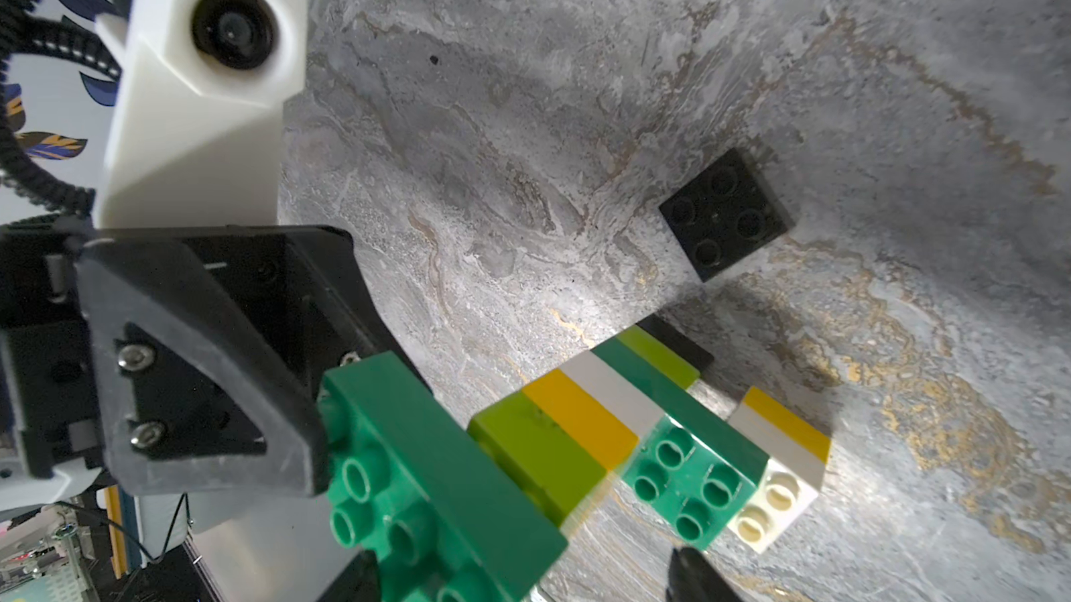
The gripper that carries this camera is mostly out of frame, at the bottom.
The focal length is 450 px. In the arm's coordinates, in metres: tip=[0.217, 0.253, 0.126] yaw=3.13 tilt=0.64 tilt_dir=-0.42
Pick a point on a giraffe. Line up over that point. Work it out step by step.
Giraffe: at (578, 414)
Going straight down, the gripper lands at: (535, 575)
Offset right in the image ≈ -0.010 m (measured parallel to the ground, though from here the point appears right of the landing spot)
Offset up in the image ≈ 0.019 m
Image right, in the arm's axes = (cos(yaw), sin(yaw)) = (cos(3.13), sin(3.13)) = (-1.000, 0.012)
Image up, in the arm's axes = (-sin(yaw), cos(yaw)) = (-0.012, -1.000)
Move = offset right · image right + offset up · image up = -0.010 · (-1.000, 0.012) + 0.019 · (-0.012, -1.000) = (0.010, -0.019) m
Goal = tip + move = (0.217, 0.253) + (0.010, -0.019) = (0.227, 0.234) m
Distance to move = √(0.010² + (-0.019)²) = 0.021 m
Lined up before the move (within 0.02 m)? 0.021 ≥ 0.02, so no
